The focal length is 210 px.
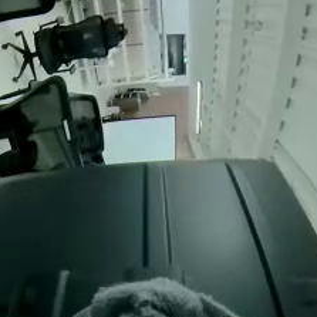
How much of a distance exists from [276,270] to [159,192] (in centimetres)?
19.0

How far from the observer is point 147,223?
263 mm

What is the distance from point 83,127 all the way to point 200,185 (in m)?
0.811

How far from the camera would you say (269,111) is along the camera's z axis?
7.829 feet

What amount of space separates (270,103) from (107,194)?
2505mm

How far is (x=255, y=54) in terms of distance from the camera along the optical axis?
9.590ft

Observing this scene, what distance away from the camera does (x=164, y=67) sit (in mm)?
4837

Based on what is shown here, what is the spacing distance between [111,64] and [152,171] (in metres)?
4.785

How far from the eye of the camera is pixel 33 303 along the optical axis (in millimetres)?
104

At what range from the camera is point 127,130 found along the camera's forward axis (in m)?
2.415

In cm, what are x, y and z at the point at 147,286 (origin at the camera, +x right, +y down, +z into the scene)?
(-0.6, 5.9, 8.7)

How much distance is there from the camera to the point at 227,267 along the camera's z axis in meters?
0.208

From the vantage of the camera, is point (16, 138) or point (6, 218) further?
point (16, 138)

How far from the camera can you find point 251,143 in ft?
10.153

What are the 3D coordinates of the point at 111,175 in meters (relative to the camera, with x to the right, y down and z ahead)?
(-0.078, 0.026, 0.359)

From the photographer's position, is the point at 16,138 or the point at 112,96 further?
the point at 112,96

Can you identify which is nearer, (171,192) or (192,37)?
(171,192)

